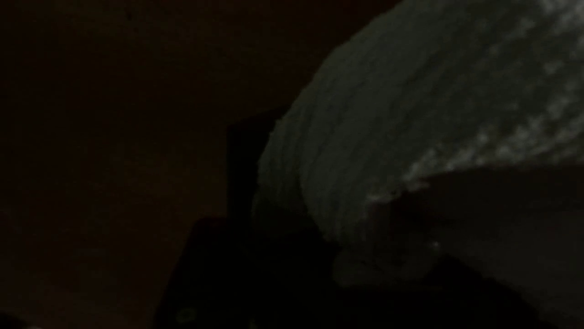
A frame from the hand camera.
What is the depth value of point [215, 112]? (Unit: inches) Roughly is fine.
11 inches.
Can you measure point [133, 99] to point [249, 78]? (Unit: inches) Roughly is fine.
4 inches.
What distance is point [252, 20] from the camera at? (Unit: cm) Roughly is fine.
24 centimetres.
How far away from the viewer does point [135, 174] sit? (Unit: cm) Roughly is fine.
31 centimetres.
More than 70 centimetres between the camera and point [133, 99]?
No.
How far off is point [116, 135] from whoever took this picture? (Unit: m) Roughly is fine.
0.30 metres.
